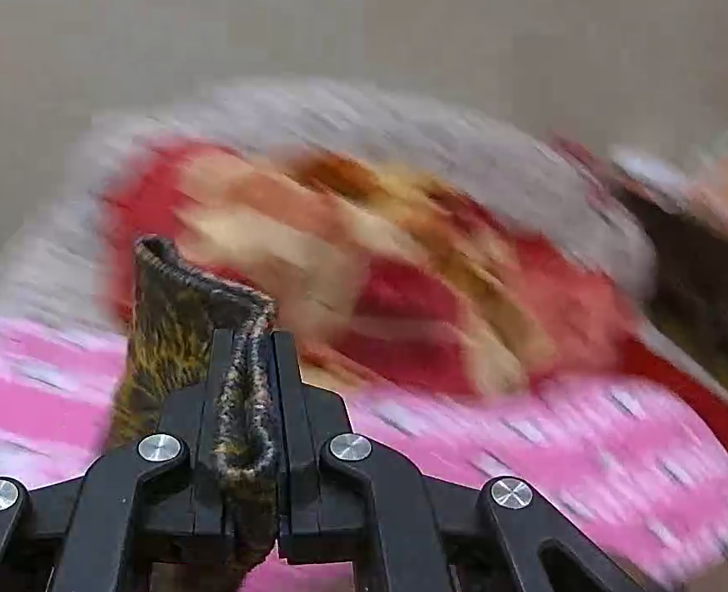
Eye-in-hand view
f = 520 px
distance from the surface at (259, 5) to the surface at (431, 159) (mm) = 556
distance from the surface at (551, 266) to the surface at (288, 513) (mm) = 1149
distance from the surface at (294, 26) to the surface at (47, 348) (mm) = 976
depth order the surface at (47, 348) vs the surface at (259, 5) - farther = surface at (259, 5)
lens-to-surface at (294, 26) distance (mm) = 1127
